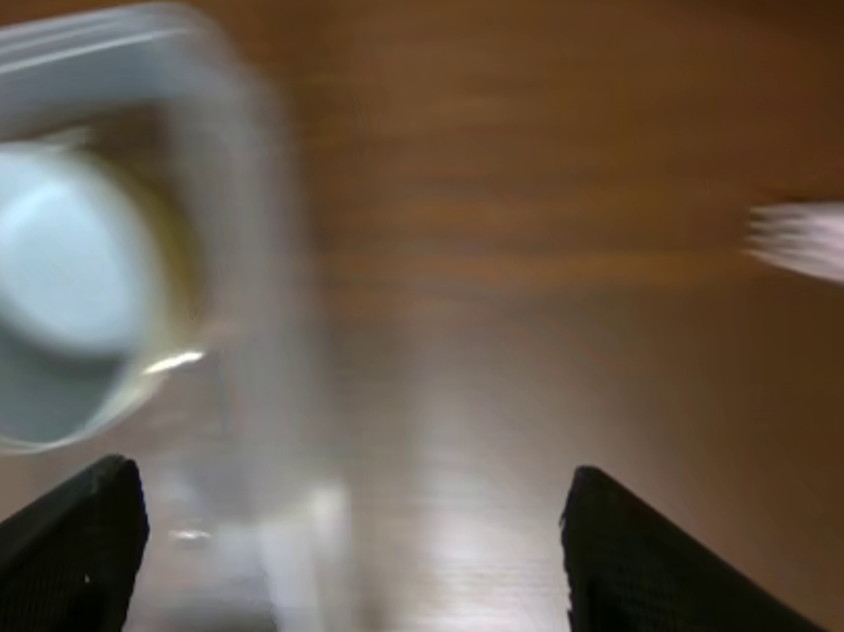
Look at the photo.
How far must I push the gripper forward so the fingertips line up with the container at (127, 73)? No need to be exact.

0.24 m

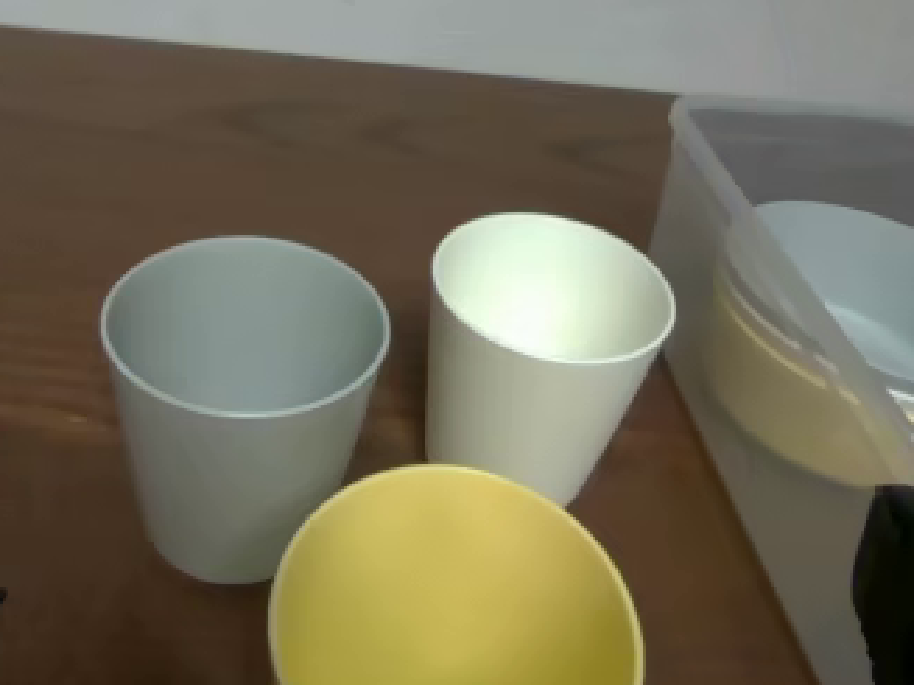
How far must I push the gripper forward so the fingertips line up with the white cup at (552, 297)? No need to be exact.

0.21 m

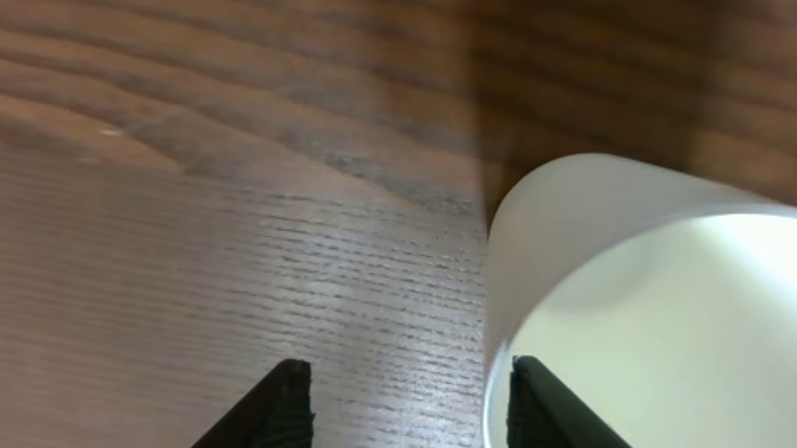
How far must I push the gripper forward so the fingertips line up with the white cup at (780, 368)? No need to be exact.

0.02 m

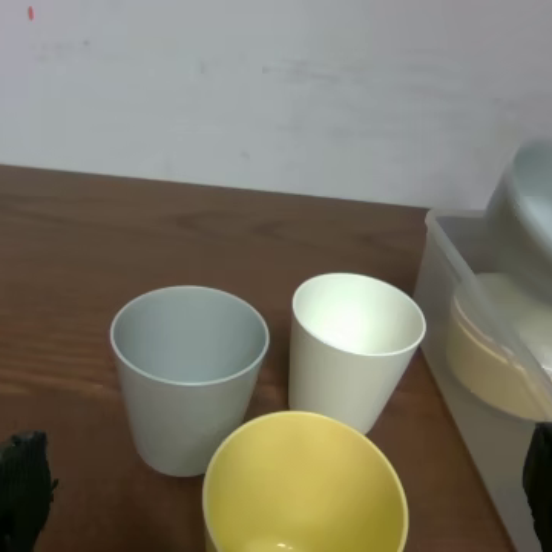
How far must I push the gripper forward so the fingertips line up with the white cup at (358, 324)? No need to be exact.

0.21 m

